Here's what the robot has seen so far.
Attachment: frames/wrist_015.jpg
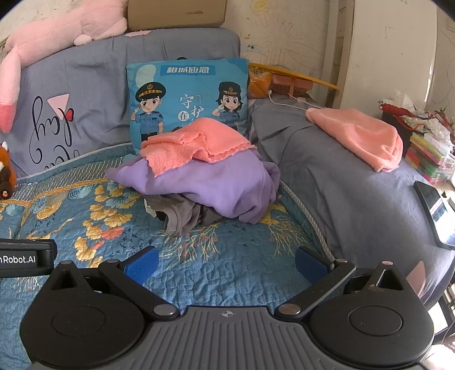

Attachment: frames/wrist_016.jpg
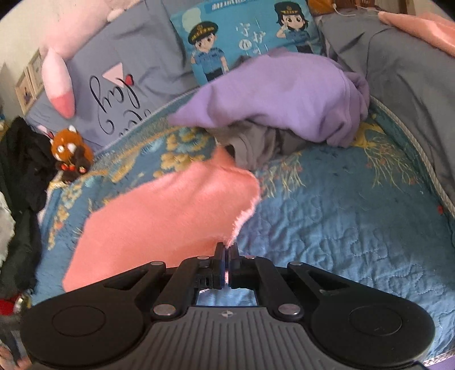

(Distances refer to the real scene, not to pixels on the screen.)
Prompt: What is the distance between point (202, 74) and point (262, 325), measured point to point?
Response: 61.0 centimetres

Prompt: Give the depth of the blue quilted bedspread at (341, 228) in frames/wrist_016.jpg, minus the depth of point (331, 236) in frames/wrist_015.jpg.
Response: -15.0 centimetres

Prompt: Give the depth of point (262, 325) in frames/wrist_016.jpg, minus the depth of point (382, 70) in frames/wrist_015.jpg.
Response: -49.0 centimetres

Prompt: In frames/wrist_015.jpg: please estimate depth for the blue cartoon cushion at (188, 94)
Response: 57.7 centimetres

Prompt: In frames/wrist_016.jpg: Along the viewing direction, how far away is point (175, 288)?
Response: 6.8 centimetres

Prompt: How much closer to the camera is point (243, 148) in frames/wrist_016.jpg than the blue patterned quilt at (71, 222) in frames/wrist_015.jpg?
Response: 11.0 centimetres

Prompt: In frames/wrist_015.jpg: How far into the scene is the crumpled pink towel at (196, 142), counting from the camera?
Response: 40.1 centimetres

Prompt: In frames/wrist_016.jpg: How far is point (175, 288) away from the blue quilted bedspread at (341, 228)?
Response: 22.9 centimetres

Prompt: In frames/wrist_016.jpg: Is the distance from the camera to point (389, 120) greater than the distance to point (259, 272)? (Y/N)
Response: Y

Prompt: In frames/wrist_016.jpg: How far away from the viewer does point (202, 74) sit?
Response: 51.8 centimetres

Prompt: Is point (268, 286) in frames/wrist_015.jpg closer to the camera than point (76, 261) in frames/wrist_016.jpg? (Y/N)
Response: Y

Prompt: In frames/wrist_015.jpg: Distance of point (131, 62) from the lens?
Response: 55.5 centimetres

